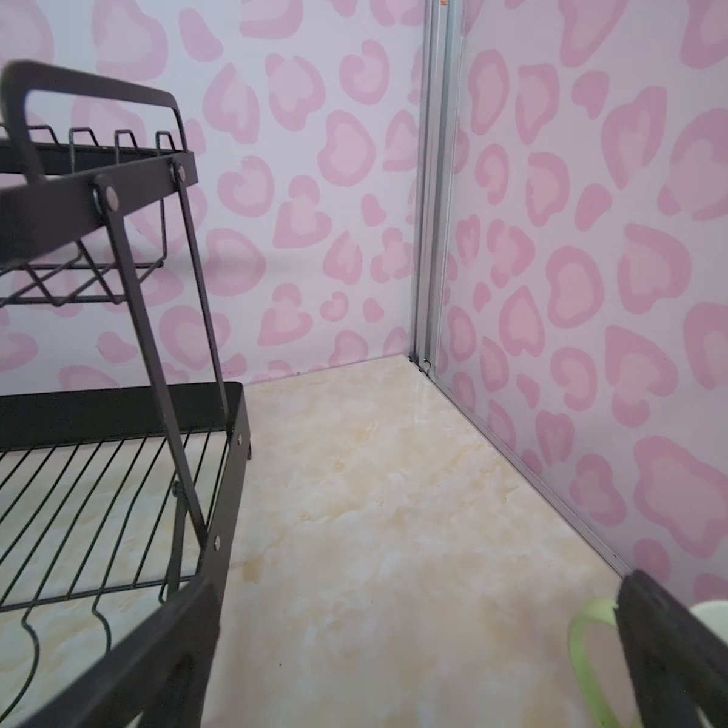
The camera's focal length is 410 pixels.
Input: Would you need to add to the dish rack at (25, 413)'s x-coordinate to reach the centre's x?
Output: yes
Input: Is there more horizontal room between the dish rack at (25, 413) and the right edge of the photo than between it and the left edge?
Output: yes
